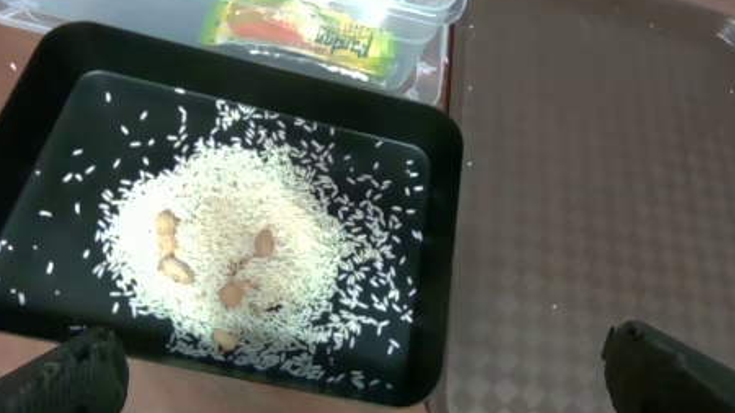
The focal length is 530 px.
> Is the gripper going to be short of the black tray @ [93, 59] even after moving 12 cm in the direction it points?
Yes.
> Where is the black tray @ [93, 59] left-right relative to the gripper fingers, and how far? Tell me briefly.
Should be 18.0 cm left.
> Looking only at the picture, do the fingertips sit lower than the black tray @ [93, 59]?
Yes.
